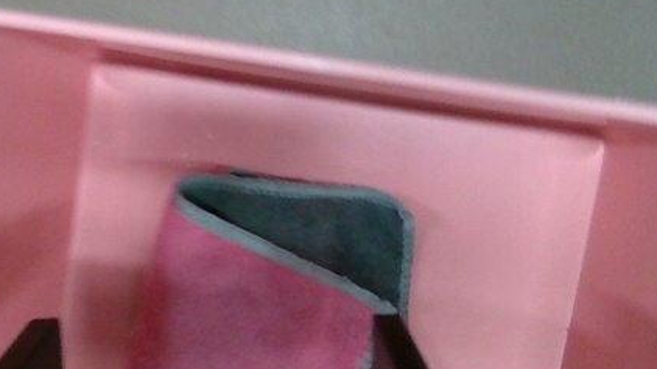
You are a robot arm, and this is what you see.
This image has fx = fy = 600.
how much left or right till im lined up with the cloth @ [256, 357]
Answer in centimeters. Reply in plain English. The side offset from the fingertips to the cloth @ [256, 357] works out to 1.0 centimeters right.
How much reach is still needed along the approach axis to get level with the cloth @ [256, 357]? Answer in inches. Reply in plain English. In the pointing direction, the distance still to close between the jaws and the cloth @ [256, 357] is 2.2 inches.
